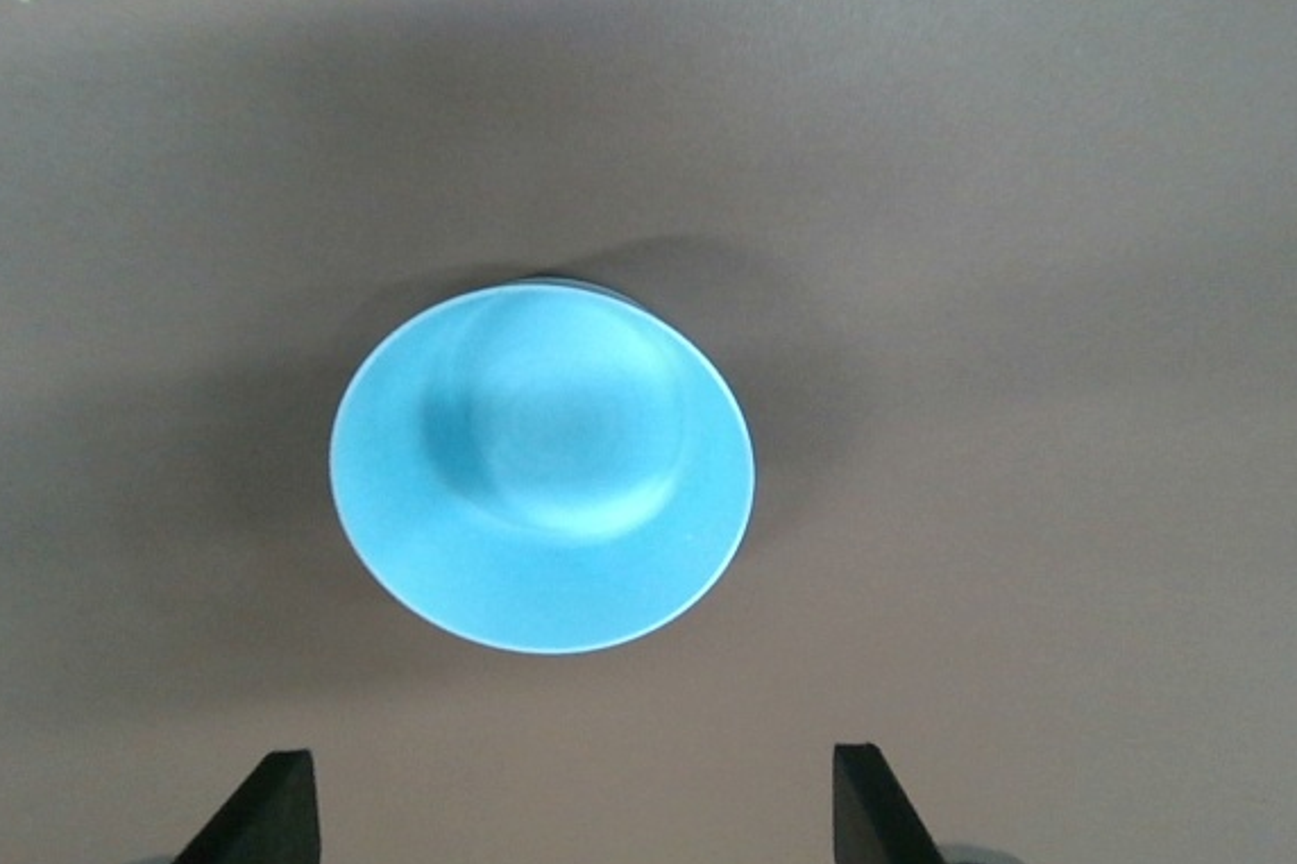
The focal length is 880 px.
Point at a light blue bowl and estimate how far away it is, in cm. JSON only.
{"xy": [545, 456], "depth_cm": 29.7}
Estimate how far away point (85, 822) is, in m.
0.38
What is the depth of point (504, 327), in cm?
27.7
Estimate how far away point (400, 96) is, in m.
0.25
